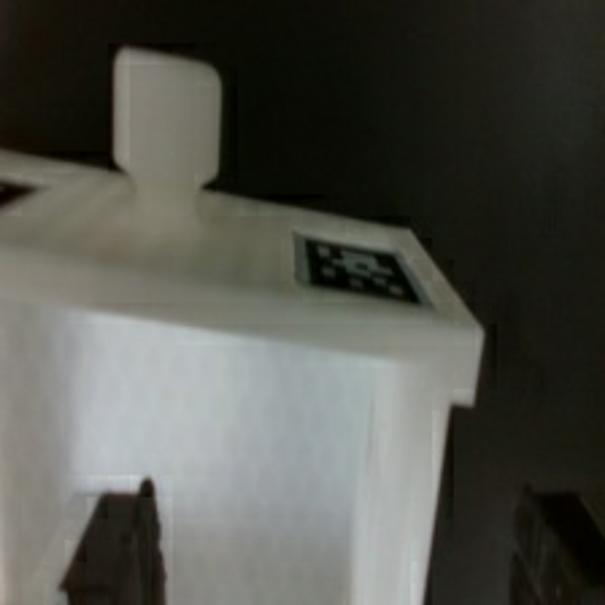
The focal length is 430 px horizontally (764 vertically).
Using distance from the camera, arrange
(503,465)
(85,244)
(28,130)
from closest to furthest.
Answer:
(85,244) < (28,130) < (503,465)

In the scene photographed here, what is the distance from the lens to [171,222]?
0.260 feet

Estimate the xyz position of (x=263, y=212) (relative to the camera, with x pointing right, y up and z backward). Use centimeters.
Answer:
(-1.0, 1.1, -10.1)

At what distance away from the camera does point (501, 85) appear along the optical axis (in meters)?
0.105

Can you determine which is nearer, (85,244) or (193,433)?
(85,244)

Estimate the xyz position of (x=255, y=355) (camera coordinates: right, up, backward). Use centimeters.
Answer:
(-1.4, -0.9, -11.3)

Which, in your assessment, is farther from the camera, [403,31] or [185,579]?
[185,579]

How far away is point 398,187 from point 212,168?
0.160 ft

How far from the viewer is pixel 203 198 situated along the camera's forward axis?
0.331 ft

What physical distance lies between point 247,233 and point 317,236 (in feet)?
0.052

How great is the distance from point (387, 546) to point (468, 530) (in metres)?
0.051

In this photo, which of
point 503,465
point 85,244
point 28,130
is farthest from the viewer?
point 503,465

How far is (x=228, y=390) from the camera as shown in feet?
0.374

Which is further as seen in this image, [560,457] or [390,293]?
[560,457]

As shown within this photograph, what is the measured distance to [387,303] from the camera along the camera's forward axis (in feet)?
0.234

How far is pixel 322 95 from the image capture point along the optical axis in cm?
10.3

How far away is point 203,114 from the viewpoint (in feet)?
0.256

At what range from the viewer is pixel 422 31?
10.2 cm

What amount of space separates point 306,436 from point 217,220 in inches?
1.77

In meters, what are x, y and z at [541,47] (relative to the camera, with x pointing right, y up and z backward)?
(0.057, 0.034, -0.104)

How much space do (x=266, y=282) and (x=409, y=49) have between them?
0.055m

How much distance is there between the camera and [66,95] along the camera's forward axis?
0.100 meters

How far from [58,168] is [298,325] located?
0.067 m
